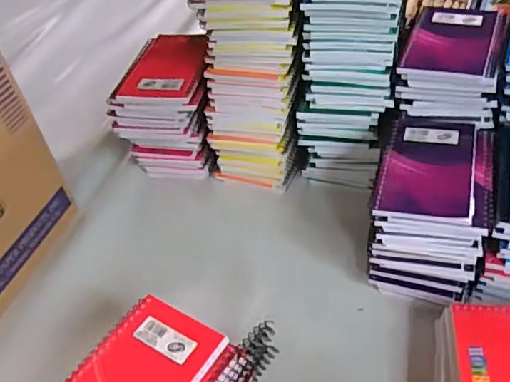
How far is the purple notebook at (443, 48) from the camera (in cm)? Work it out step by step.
Edges: (404, 46), (500, 46)
Real size ≈ 9.5 cm
Size in the image = 500 - 404 = 96 px
Focal length ≈ 530 px
Distance from the camera = focal length × real size / size in the image = 530 × 9.5 / 96 = 52.4 cm
